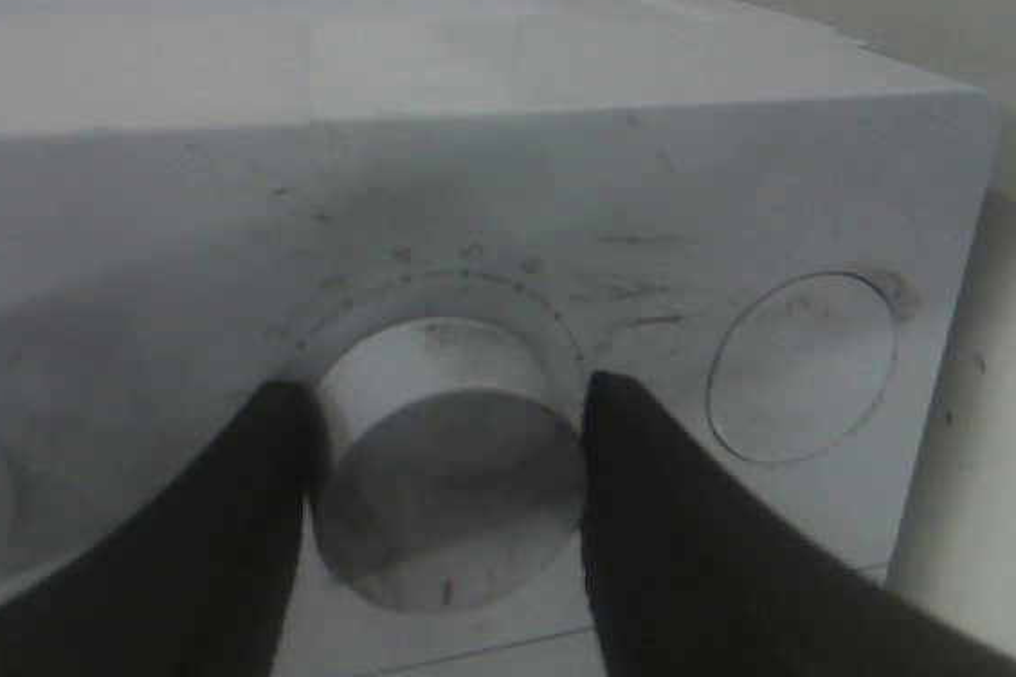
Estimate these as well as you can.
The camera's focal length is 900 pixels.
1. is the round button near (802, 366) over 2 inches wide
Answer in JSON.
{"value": false}
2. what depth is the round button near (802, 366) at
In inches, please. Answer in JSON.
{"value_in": 5.8}
